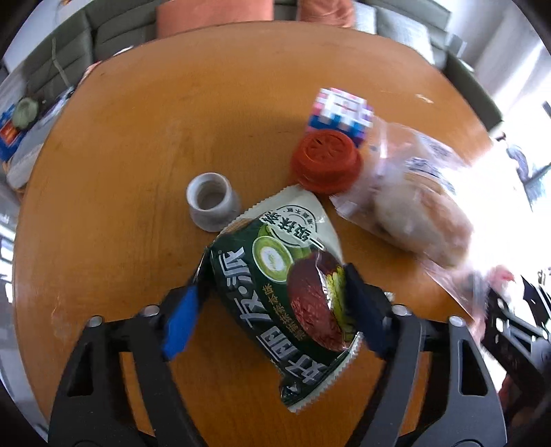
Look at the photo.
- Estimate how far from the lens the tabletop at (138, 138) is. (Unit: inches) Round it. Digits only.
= 6
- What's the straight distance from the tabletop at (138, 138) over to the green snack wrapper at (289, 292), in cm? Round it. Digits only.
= 18
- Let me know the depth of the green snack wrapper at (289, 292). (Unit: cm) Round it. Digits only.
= 8
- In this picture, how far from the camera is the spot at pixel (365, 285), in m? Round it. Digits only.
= 0.09
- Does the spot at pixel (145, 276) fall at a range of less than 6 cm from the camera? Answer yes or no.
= No.
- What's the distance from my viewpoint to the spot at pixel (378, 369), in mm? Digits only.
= 95
